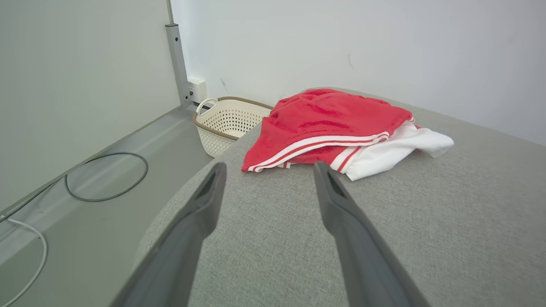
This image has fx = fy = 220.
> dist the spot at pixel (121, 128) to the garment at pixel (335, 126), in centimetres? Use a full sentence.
The Euclidean distance from the spot at pixel (121, 128) to the garment at pixel (335, 126) measures 69.0 cm.
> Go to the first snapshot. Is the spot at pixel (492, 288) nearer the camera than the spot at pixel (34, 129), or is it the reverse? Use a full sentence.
Of the spot at pixel (34, 129) and the spot at pixel (492, 288), the one nearer the lens is the spot at pixel (492, 288).
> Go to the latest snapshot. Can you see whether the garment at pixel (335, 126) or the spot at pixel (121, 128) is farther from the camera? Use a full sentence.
Comparing how far the garment at pixel (335, 126) and the spot at pixel (121, 128) are from the camera, the farther is the spot at pixel (121, 128).
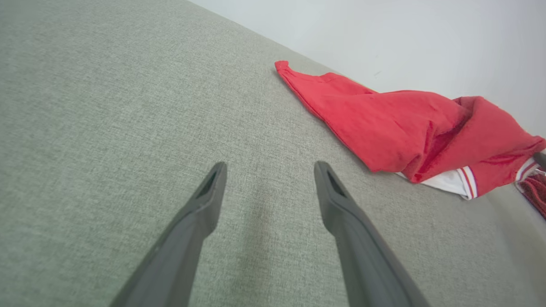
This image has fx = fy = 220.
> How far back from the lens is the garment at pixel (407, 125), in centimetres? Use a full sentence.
Looking through the camera, the garment at pixel (407, 125) is about 21.1 cm away.
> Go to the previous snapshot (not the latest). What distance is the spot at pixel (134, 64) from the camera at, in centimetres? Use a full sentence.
From the lens, the spot at pixel (134, 64) is about 63.6 cm away.
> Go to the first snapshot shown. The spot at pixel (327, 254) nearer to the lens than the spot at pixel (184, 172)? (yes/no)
Yes.
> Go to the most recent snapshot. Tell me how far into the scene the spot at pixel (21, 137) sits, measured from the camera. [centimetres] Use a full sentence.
Along the camera's viewing axis, the spot at pixel (21, 137) is 10.7 cm out.
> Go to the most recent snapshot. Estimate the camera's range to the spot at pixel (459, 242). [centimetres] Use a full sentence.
Along the camera's viewing axis, the spot at pixel (459, 242) is 20.4 cm out.
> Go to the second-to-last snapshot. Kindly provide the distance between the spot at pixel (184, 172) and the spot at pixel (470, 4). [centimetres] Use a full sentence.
The spot at pixel (184, 172) and the spot at pixel (470, 4) are 83.1 cm apart.
